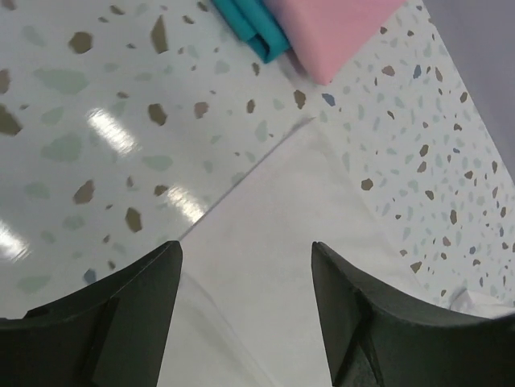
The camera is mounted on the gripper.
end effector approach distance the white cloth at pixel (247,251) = 83 millimetres
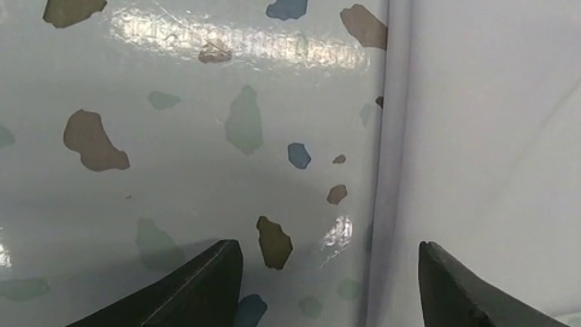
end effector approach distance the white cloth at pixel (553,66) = 101 millimetres
